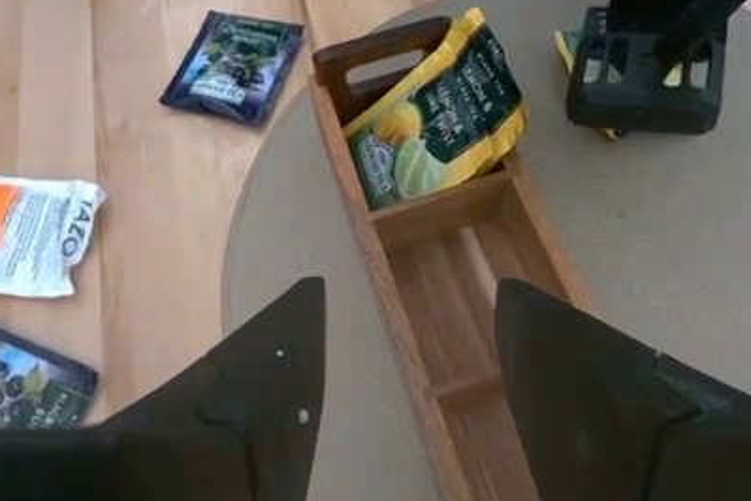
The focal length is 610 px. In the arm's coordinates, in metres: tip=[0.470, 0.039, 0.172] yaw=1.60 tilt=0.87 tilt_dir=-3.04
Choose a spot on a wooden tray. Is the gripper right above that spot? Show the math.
Wooden tray: at (460, 240)
Where the gripper would land: (421, 425)
Offset right in the image ≈ 0.024 m
Offset up in the image ≈ 0.092 m
Image right, in the arm's axes = (cos(yaw), sin(yaw)) = (cos(1.60), sin(1.60)) = (-0.029, 1.000)
Image up, in the arm's axes = (-sin(yaw), cos(yaw)) = (-1.000, -0.029)
Move = offset right × image right + offset up × image up = 0.024 × (-0.029, 1.000) + 0.092 × (-1.000, -0.029) = (-0.093, 0.021) m
Target = tip + move = (0.470, 0.039) + (-0.093, 0.021) = (0.377, 0.060) m
Distance to move = √((-0.093)² + 0.021²) = 0.095 m
Lined up (within 0.02 m)? 0.095 ≥ 0.02, so no
